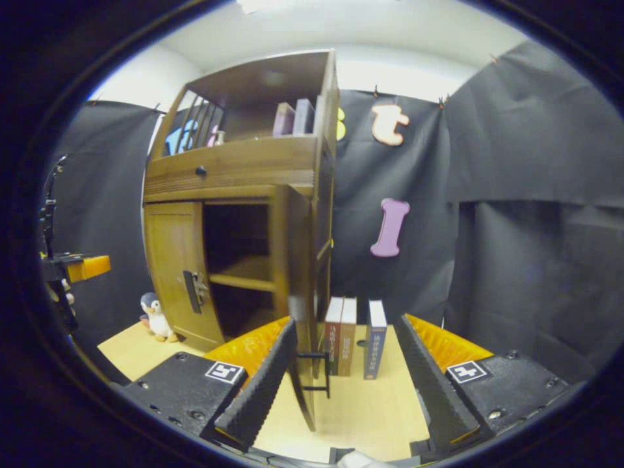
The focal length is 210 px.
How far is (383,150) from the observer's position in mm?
1003

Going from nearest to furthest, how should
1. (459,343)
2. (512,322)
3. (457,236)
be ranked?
(459,343)
(512,322)
(457,236)

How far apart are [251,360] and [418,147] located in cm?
125.5

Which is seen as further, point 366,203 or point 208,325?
point 366,203

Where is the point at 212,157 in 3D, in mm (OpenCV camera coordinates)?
(-297, -246, 516)

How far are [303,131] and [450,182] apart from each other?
836mm

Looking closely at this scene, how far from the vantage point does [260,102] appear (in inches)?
30.59

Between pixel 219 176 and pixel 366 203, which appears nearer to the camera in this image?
pixel 219 176

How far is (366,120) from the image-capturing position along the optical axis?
0.998 meters

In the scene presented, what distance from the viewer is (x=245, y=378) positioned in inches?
2.80

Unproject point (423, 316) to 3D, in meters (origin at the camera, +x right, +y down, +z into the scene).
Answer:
(0.670, 0.589, 1.053)

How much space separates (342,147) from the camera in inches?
40.65

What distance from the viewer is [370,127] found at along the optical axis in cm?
100.0

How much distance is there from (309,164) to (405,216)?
756 millimetres

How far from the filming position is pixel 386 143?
3.287 ft

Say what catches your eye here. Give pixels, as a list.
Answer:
- penguin toy (155, 316)
- light wooden table (358, 416)

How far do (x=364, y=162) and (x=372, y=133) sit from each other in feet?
0.713

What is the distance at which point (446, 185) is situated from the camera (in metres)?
0.967
